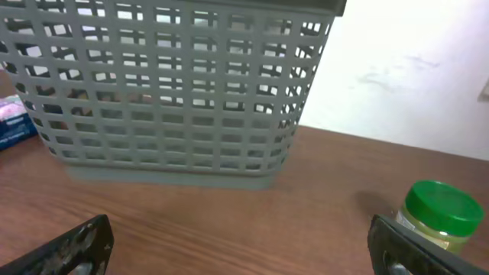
| fingertip distance (the green-lidded jar) (millimeters) | 271 |
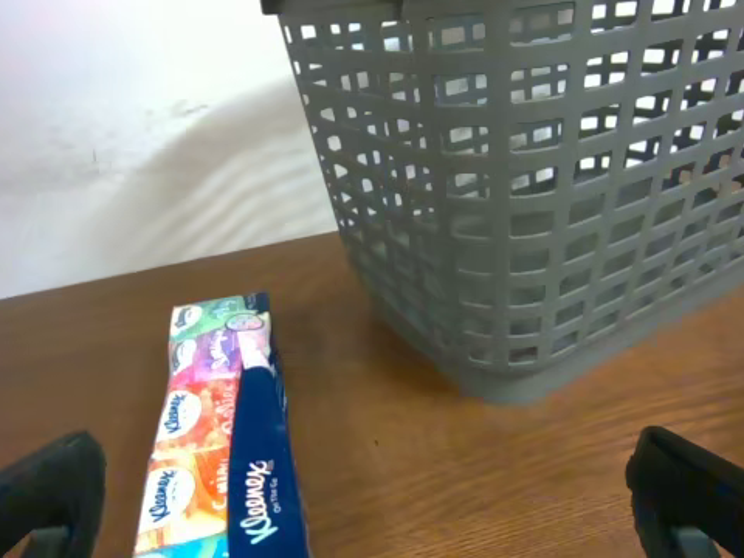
| fingertip distance (the tissue box @ (220,510)) (millimeters) | 171 |
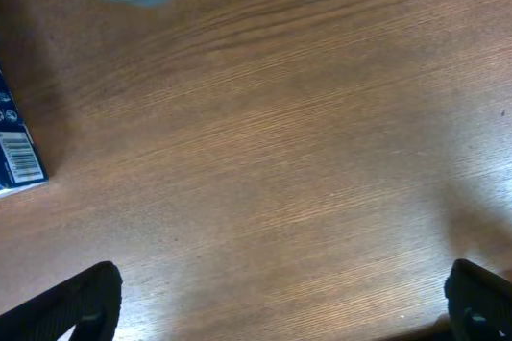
| fingertip distance (the tissue box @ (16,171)) (millimeters) | 298 |
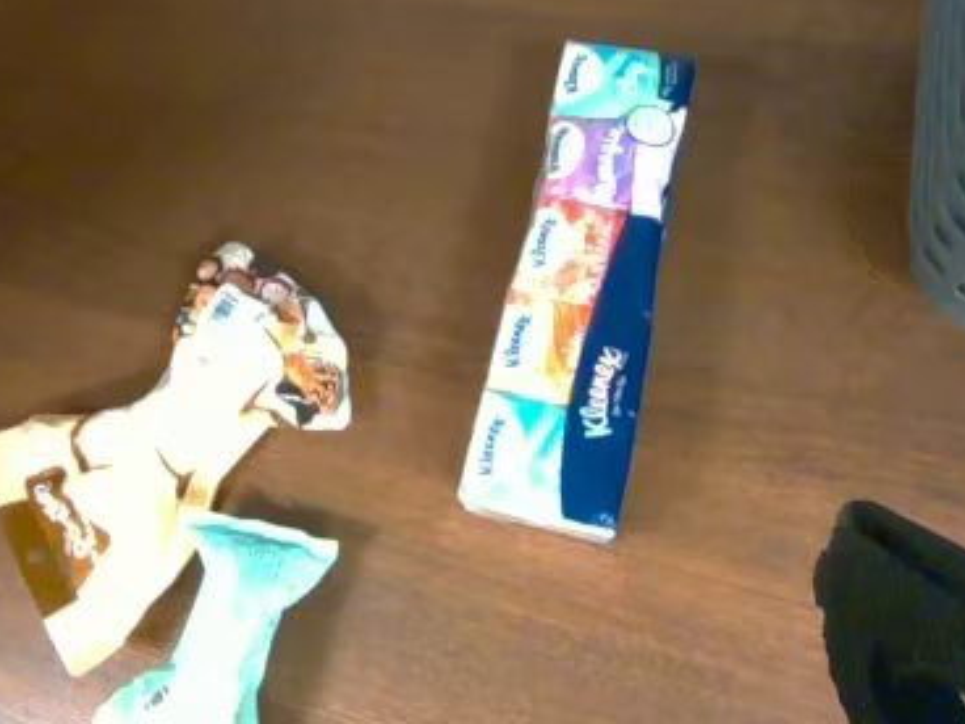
| fingertip distance (the long tissue pack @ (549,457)) (millimeters) | 313 |
